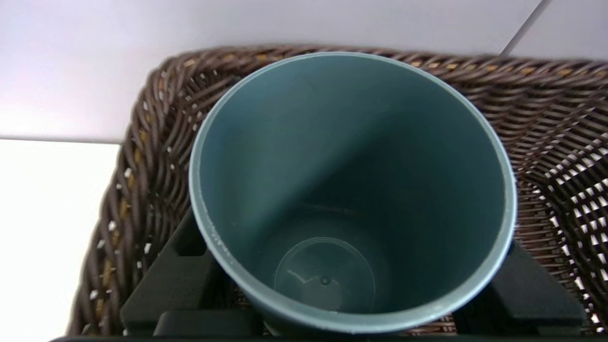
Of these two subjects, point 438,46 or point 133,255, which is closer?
point 133,255

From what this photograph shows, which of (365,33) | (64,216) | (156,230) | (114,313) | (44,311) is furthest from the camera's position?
(64,216)

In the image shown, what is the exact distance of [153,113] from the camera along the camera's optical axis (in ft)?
0.47

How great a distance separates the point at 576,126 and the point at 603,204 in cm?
5.5

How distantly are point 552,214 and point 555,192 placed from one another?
1.7 cm

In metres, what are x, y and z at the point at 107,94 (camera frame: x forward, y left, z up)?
(0.206, 0.133, 0.053)

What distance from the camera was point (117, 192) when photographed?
0.401 ft

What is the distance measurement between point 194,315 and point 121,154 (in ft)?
0.31

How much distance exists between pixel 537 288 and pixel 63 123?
0.30 metres

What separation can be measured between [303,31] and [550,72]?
0.13 m

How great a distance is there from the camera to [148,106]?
0.14m

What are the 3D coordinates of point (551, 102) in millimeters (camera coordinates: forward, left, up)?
(179, -146, 41)

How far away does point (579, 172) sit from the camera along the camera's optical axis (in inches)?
8.25

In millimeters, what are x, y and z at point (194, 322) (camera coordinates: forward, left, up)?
(62, 22, -30)

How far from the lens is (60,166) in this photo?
24.7 centimetres

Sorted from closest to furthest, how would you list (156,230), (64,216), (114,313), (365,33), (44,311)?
1. (114,313)
2. (156,230)
3. (365,33)
4. (44,311)
5. (64,216)

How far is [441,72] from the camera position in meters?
0.16

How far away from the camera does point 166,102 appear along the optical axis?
0.14 meters

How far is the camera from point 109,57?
17.8 centimetres

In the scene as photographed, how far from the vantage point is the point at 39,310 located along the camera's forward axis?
7.71 inches

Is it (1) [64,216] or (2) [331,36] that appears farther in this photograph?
(1) [64,216]

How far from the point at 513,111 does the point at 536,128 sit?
1.19 inches

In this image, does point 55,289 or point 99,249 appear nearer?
point 99,249
